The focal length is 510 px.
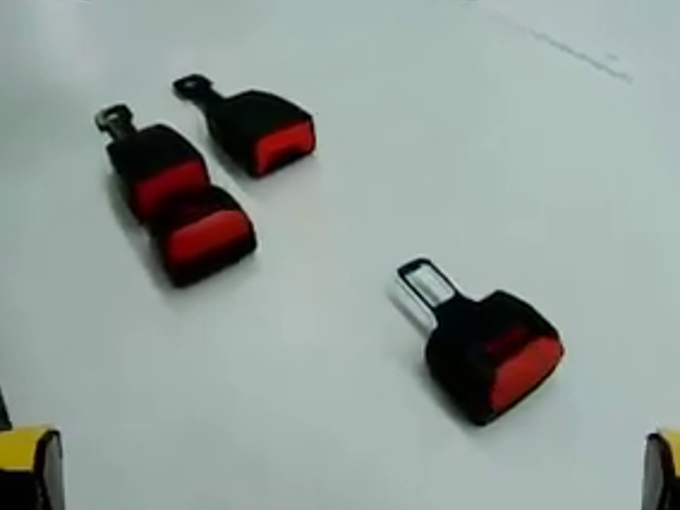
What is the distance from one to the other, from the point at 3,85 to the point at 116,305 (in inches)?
14.38

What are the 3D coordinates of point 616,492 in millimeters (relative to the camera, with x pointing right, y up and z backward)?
(127, -111, -192)

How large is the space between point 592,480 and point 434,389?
89mm

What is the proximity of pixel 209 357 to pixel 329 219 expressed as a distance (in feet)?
0.383

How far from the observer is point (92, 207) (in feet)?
1.016

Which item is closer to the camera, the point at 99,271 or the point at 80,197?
the point at 99,271

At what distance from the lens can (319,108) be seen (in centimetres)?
40.4

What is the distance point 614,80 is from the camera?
510 millimetres

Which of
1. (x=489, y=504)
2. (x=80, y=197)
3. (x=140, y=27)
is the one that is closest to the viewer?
(x=489, y=504)

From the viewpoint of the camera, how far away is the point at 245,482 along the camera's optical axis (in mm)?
195

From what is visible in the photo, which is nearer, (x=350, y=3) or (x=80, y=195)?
(x=80, y=195)

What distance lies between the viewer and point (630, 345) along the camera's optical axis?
250 millimetres

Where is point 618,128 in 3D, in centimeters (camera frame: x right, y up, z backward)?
(26.8, 11.8, -42.4)

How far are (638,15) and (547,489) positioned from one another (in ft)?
2.749

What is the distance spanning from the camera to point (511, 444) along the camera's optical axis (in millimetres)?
211

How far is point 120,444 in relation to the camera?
20.1 centimetres

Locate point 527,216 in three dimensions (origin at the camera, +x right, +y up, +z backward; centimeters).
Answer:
(12.5, 2.5, -32.2)

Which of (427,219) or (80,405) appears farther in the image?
(427,219)

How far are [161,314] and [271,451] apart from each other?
9.5cm

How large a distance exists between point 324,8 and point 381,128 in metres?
0.287

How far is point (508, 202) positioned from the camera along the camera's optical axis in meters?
0.330

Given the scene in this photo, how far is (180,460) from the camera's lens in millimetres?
199

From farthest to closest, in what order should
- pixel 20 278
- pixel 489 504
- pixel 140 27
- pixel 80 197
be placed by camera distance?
pixel 140 27, pixel 80 197, pixel 20 278, pixel 489 504
